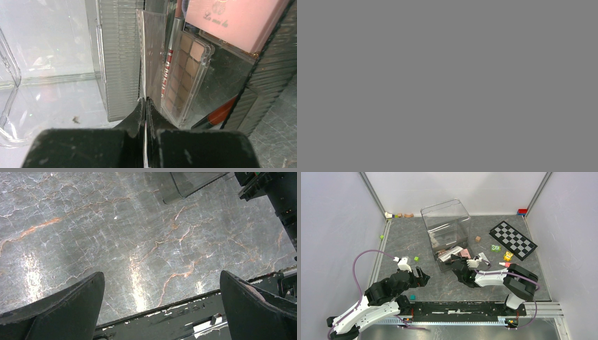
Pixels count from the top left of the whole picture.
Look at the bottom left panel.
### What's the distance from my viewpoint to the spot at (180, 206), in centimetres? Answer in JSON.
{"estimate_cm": 36.8}

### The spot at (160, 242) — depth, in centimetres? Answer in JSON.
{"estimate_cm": 35.2}

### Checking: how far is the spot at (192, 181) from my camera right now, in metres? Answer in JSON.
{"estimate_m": 0.313}

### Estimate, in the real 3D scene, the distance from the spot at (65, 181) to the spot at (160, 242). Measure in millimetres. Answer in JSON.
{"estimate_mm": 174}

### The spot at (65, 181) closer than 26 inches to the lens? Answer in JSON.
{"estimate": true}

